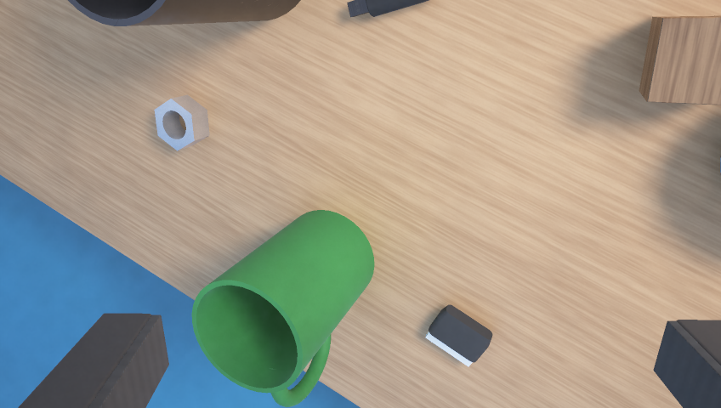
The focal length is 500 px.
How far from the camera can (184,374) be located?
24.49 inches

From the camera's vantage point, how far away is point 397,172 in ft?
1.03

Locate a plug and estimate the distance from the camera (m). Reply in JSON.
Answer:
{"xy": [459, 335], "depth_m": 0.323}

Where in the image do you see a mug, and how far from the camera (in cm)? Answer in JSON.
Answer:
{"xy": [303, 292], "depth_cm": 26.5}

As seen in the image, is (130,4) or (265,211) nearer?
(130,4)

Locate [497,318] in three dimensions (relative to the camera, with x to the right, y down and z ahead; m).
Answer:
(0.088, 0.074, 0.321)

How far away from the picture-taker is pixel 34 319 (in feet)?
2.01

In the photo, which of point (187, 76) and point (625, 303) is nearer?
point (625, 303)

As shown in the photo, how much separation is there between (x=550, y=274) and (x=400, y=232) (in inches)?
3.73

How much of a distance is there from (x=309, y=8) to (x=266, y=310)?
0.19 metres

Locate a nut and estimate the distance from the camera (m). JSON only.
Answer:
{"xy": [173, 125], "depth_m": 0.360}

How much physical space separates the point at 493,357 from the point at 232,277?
0.601 feet

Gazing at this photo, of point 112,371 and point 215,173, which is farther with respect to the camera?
point 215,173

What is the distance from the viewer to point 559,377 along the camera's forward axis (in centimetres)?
31.9

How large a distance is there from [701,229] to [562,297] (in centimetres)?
8.1

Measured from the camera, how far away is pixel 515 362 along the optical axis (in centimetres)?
32.7

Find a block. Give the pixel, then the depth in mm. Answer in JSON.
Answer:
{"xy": [683, 60], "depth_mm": 208}

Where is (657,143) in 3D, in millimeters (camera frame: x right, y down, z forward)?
(151, -31, 253)

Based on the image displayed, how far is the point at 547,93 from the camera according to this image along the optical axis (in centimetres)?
26.4

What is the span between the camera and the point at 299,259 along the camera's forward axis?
282mm

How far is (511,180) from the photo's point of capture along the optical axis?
28.7 cm
